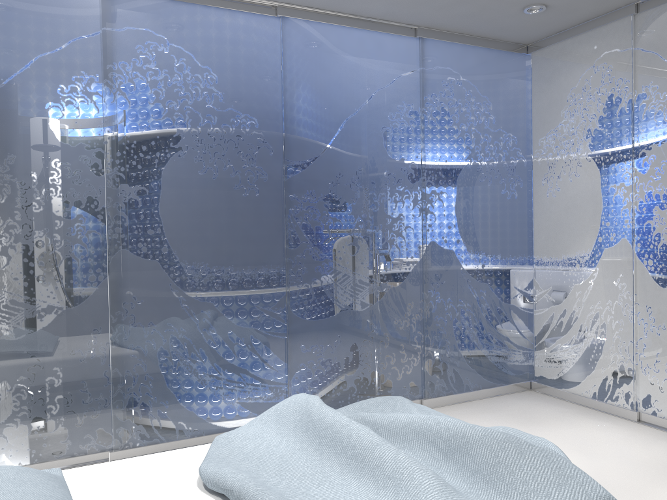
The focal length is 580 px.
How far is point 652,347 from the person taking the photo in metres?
3.73

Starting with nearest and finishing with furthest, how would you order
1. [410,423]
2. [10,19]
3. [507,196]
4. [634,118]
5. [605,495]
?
[605,495] → [410,423] → [10,19] → [634,118] → [507,196]

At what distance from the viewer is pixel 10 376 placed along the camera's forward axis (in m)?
3.07

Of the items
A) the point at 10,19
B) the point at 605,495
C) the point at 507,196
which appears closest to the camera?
the point at 605,495

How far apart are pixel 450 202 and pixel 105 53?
97.8 inches

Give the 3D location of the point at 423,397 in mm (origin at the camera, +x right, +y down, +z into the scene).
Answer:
(652, 1075, 4207)

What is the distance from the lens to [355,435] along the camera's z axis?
2062 millimetres

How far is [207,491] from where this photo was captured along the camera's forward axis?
1.95 metres

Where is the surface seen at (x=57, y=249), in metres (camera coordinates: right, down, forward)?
(-1.51, 0.00, 3.16)

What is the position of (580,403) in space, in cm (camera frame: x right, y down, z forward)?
(180, 113, 422)

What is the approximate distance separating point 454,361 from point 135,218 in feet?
8.14

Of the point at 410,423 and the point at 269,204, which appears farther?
the point at 269,204

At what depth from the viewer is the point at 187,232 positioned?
3.45 metres

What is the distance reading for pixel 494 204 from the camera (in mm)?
4447

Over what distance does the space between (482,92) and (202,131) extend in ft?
7.15

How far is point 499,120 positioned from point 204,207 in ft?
7.83

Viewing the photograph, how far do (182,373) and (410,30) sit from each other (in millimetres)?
2789

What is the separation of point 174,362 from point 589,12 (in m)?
3.55

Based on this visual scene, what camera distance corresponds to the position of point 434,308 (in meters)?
4.21

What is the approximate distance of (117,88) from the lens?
326cm

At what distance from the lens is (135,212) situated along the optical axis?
3.32 m

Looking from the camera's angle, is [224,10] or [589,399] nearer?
[224,10]

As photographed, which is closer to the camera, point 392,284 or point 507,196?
point 392,284
